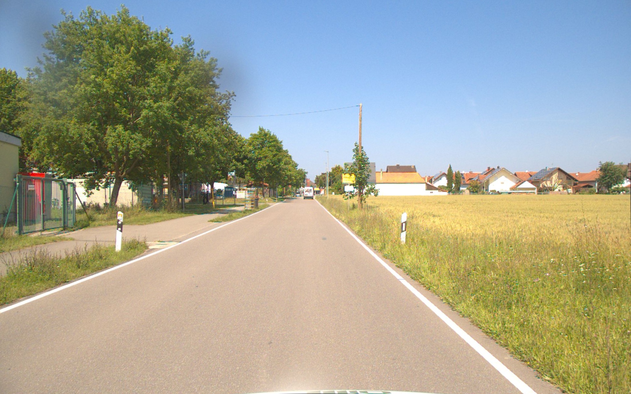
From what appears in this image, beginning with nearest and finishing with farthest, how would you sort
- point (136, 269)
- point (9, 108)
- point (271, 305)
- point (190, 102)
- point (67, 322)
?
point (67, 322)
point (271, 305)
point (136, 269)
point (190, 102)
point (9, 108)

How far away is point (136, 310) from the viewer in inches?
274

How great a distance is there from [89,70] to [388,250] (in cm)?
2913

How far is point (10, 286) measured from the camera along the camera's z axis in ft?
27.2

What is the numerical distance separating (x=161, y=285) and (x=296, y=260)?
4122mm

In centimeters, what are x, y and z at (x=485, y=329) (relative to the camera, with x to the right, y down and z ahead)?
(192, 150, 617)

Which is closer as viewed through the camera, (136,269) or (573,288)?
(573,288)

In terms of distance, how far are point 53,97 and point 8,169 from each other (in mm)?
9097

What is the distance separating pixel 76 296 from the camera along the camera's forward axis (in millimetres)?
8000

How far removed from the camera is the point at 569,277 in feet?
26.8

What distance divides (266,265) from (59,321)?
5433 millimetres

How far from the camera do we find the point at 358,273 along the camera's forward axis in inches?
411

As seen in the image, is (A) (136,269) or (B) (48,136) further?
(B) (48,136)

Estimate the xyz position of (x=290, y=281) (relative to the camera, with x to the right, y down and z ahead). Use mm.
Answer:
(-542, 1488, 9415)

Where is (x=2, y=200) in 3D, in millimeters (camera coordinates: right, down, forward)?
(-14274, 274, 23778)

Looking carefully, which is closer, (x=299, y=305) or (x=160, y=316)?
(x=160, y=316)

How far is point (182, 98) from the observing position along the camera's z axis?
35966 mm

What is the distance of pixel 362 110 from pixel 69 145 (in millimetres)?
19432

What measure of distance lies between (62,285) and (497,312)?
7008 millimetres

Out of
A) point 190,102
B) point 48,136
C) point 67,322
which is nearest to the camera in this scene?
point 67,322

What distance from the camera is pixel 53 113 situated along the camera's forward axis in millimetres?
33033

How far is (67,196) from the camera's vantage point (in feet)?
68.9

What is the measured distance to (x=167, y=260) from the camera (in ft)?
40.1
